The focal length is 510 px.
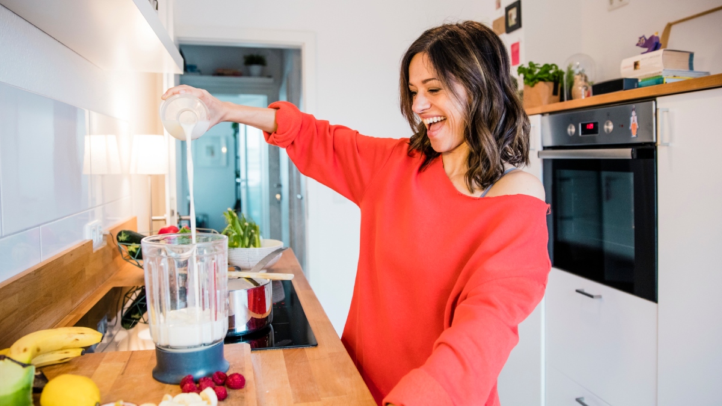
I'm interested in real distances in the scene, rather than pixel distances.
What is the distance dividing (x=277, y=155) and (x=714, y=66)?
8.61 feet

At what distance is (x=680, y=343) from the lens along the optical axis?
60.9 inches

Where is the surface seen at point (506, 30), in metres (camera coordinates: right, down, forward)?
(0.79, -0.94, 2.80)

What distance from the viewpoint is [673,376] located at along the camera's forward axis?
5.13 feet

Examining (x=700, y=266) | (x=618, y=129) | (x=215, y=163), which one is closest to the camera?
(x=700, y=266)

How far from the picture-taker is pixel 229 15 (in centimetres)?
306

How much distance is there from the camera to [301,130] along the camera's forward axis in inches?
50.0

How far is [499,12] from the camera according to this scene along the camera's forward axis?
291cm

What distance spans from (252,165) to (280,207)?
1142mm

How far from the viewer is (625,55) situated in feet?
7.77

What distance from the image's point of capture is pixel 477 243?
3.26ft

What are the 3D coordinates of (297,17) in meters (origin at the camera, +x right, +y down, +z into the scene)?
(-0.39, -1.14, 3.16)

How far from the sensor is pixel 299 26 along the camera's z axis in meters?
3.17

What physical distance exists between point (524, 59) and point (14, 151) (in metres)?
2.31

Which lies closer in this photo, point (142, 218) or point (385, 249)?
point (385, 249)

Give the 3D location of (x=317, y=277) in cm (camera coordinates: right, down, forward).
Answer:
(-28, 48, 328)

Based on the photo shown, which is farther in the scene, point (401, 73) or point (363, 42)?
point (363, 42)

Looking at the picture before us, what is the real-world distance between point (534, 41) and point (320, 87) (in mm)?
1283

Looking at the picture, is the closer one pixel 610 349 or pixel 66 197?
pixel 66 197

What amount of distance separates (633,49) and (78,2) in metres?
2.25

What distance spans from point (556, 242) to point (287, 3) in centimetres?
211

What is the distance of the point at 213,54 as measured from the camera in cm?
410

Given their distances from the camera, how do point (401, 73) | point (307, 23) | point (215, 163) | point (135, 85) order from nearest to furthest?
point (401, 73), point (135, 85), point (307, 23), point (215, 163)
